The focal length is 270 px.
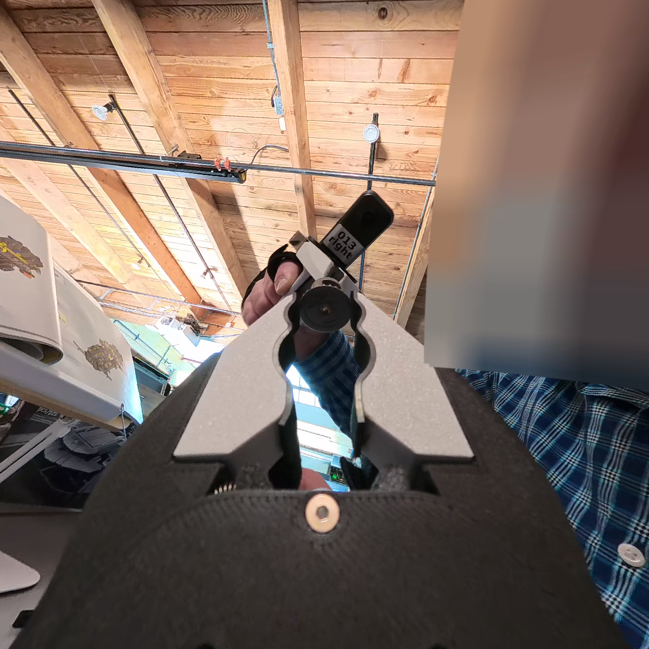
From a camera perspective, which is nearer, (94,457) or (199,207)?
(94,457)

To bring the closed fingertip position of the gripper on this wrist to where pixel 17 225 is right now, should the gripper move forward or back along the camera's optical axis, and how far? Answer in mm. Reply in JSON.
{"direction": "forward", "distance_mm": 152}

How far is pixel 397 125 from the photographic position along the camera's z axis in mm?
2145

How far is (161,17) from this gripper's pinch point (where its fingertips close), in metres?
3.099

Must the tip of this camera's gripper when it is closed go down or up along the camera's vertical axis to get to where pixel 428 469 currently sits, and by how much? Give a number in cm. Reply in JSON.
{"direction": "down", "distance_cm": 4.7}

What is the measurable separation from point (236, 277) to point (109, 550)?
4252 millimetres

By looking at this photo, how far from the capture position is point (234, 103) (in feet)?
7.581

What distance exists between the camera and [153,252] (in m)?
3.984

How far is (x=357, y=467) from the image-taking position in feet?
1.229

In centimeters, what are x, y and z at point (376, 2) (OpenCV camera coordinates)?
(31.4, -196.1, 165.7)

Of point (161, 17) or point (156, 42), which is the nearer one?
point (161, 17)

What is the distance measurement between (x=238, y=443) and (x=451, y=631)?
4.9 centimetres

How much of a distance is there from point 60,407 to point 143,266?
548.0cm

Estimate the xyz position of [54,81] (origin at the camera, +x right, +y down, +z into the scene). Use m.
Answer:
(-2.542, -2.287, 2.567)

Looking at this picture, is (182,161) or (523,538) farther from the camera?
(182,161)

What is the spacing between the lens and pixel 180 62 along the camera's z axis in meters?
2.174

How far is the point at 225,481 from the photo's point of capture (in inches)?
2.48

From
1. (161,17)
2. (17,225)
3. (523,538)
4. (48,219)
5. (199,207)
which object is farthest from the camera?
(48,219)

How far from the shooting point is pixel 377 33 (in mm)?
1765

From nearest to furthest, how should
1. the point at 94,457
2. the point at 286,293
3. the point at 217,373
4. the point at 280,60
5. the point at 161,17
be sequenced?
the point at 217,373, the point at 286,293, the point at 94,457, the point at 280,60, the point at 161,17

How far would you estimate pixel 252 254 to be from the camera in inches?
150.06

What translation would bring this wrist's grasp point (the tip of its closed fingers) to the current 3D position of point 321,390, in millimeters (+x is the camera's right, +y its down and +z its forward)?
(-4, 109, 230)

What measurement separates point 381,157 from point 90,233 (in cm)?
458.8

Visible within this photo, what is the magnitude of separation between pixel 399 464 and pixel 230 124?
3.135 metres

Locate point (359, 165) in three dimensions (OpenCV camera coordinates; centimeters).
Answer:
(31.6, -143.8, 246.1)

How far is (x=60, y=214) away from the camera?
386.5 cm

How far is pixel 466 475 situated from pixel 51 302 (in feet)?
1.336
